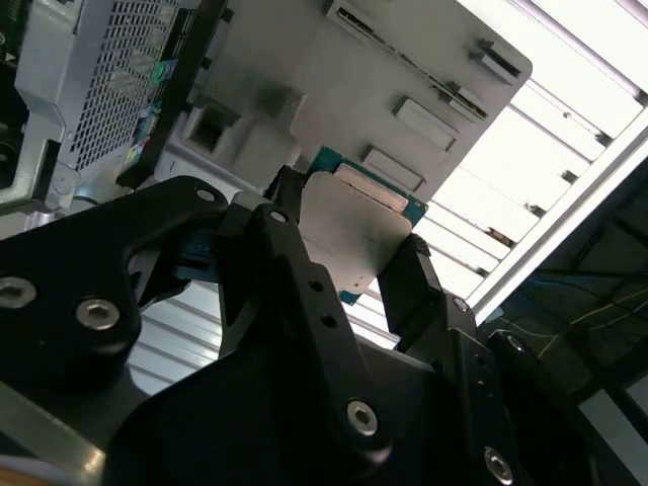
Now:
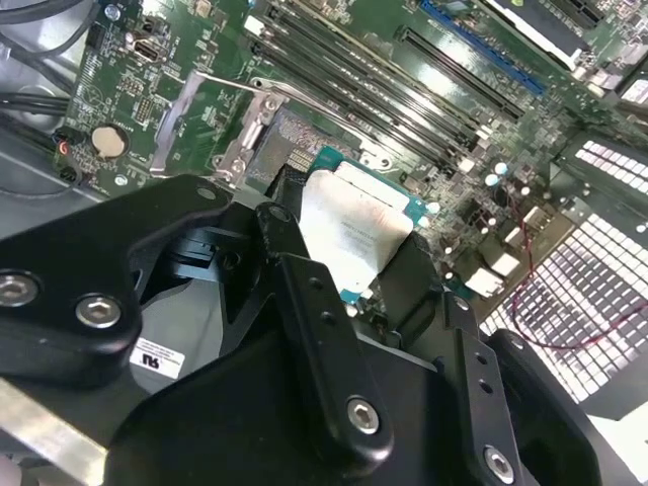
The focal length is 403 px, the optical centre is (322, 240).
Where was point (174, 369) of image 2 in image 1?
out of view
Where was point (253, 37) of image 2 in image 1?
out of view
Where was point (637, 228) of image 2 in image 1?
out of view
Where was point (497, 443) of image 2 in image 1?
on the gripper
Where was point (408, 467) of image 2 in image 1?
on the gripper
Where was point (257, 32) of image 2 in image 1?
out of view
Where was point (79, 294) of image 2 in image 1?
on the gripper
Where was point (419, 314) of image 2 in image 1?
on the gripper
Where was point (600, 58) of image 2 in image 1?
out of view
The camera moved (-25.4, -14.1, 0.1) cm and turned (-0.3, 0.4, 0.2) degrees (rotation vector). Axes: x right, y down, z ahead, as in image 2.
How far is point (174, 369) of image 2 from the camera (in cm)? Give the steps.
Match in image 1: out of view, so can't triangulate
Depth ~ 20.3 cm
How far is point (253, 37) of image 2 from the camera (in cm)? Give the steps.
Match in image 1: out of view, so can't triangulate
Depth ~ 22.3 cm
